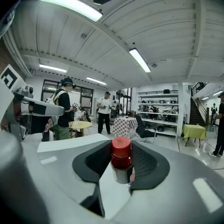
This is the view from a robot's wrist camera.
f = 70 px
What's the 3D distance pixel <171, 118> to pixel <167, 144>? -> 1.81 m or so.
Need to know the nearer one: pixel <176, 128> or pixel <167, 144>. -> The nearer one is pixel <167, 144>.
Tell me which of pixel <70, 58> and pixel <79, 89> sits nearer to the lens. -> Pixel <70, 58>.
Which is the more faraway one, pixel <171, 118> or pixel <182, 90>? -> That would be pixel <171, 118>.
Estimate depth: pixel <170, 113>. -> It's roughly 1.96 m from the lens.
